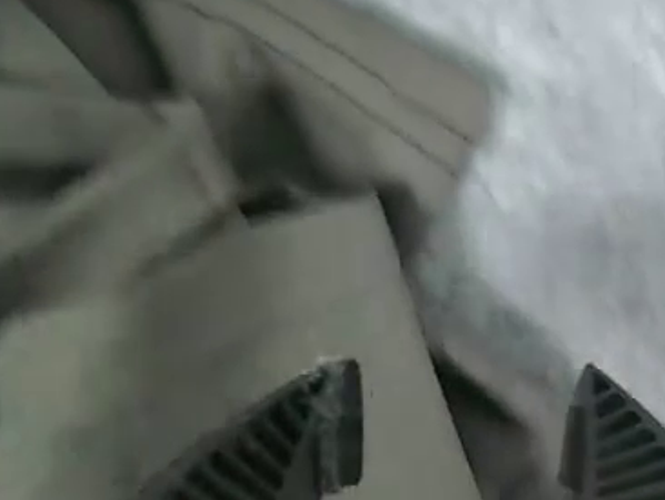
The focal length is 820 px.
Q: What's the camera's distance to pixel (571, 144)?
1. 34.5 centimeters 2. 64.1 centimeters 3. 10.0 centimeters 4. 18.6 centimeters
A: 4
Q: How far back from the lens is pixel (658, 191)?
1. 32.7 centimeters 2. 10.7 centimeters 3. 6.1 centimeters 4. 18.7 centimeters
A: 4
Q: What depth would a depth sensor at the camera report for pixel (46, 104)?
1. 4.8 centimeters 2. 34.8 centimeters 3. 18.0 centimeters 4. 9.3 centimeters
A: 3
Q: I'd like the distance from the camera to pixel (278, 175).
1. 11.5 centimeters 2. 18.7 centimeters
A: 2
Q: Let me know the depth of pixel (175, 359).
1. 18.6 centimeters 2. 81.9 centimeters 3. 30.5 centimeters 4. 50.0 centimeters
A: 1
